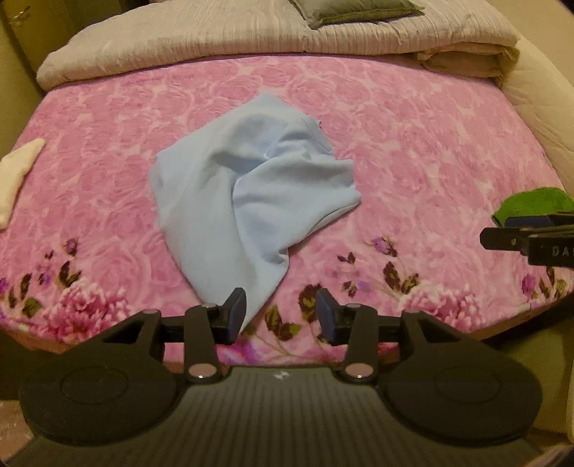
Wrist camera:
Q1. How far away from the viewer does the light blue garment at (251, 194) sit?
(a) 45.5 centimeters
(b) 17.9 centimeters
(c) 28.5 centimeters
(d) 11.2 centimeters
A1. (a) 45.5 centimeters

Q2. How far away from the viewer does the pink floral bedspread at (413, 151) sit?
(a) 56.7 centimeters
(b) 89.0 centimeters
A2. (a) 56.7 centimeters

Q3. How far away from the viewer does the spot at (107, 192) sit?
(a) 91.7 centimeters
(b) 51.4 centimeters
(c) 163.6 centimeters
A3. (b) 51.4 centimeters

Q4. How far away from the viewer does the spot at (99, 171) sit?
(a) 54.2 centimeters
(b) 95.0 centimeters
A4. (a) 54.2 centimeters

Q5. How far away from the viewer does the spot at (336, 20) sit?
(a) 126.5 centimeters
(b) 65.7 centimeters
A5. (b) 65.7 centimeters

